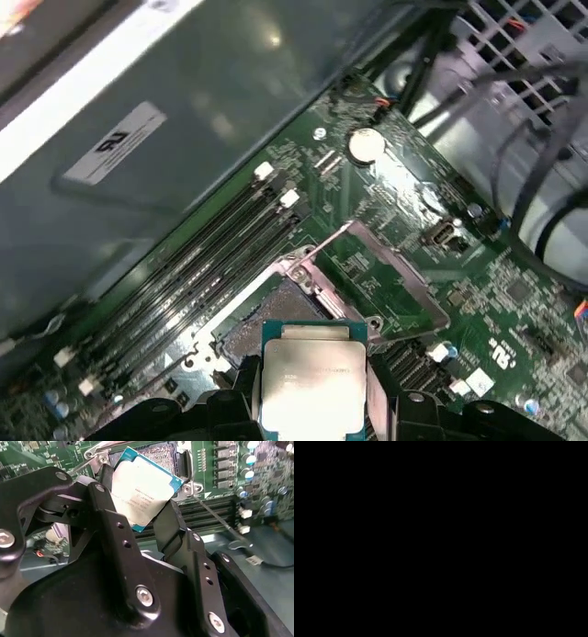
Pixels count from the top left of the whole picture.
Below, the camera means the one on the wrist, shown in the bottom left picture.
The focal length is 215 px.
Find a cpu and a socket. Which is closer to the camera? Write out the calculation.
Cpu: at (147, 490), depth ≈ 14.4 cm
Socket: at (163, 454), depth ≈ 19.0 cm
Compare the depths: 14.4 < 19.0
Closer to the camera: cpu
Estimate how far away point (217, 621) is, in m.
0.066
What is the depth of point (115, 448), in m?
0.188
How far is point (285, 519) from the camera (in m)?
0.230
